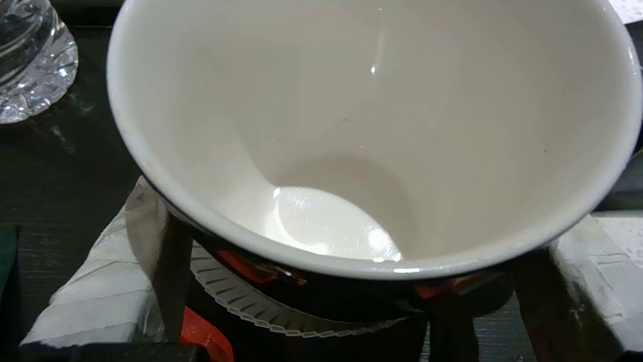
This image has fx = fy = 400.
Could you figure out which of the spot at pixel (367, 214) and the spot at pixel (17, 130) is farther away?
spot at pixel (17, 130)
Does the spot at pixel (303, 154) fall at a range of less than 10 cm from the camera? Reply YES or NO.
NO.
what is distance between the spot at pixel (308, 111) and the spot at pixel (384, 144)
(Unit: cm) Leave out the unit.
3.3
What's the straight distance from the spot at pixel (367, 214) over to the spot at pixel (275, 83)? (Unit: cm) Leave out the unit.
6.1
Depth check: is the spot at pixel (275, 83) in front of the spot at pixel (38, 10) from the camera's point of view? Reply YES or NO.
YES.
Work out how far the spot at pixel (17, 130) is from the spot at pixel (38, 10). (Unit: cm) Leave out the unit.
5.9
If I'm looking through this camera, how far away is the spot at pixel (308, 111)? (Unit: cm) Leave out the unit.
15.6
